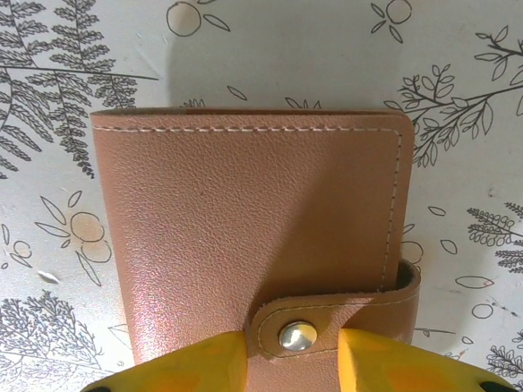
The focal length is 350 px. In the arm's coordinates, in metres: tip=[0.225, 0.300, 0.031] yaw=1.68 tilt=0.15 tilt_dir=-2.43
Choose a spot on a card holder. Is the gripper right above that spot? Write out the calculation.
Card holder: at (255, 219)
Spot straight below the gripper: (293, 347)
Error right in the picture ≈ -0.009 m
Error up in the picture ≈ 0.037 m
Picture right, in the arm's axes = (cos(yaw), sin(yaw)) = (cos(1.68), sin(1.68)) = (-0.109, 0.994)
Picture up, in the arm's axes = (-sin(yaw), cos(yaw)) = (-0.994, -0.109)
Move = error right × picture right + error up × picture up = -0.009 × (-0.109, 0.994) + 0.037 × (-0.994, -0.109) = (-0.036, -0.013) m
Goal = tip + move = (0.225, 0.300) + (-0.036, -0.013) = (0.189, 0.287) m
Distance to move = √((-0.036)² + (-0.013)²) = 0.038 m
Lined up (within 0.02 m)? 0.038 ≥ 0.02, so no
